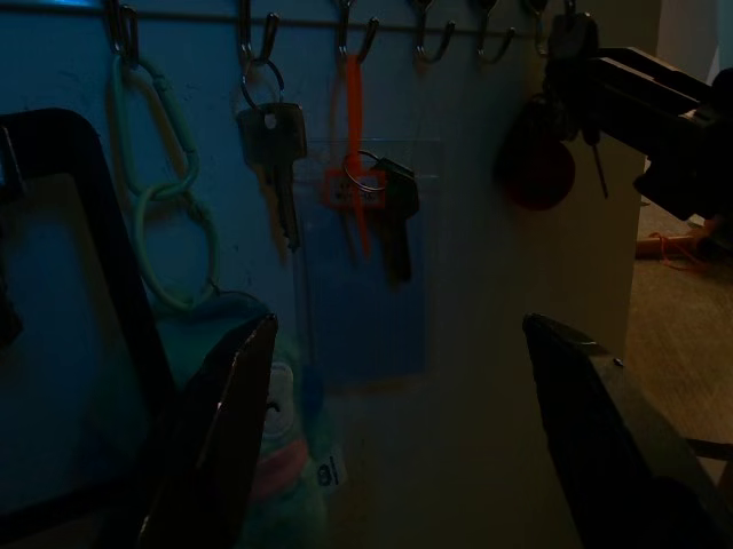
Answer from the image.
the surface at (298, 398) or the surface at (446, 180) farther away = the surface at (446, 180)
depth reading for the surface at (475, 142) = 0.242 meters
real distance the surface at (385, 461) to the surface at (182, 279) = 0.139 meters
the surface at (182, 279) z-depth = 0.160 meters
farther from viewpoint the surface at (187, 264) vs the surface at (385, 461) = the surface at (385, 461)
distance the surface at (434, 143) to the surface at (446, 180) = 0.019 meters
